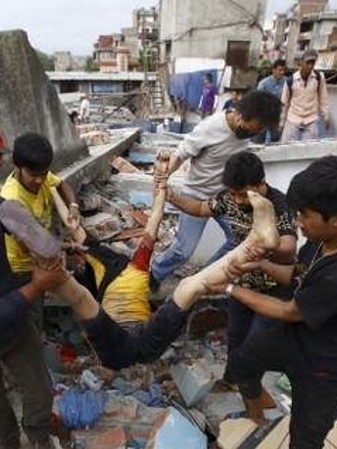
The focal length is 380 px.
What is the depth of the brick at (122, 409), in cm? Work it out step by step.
Edge pixels: (103, 408), (138, 408)
Real size ≈ 26.3 cm
Size in the image = 138 − 103 = 35 px
Depth = focal length × real size / size in the image = 380 × 26.3 / 35 = 285.5 cm
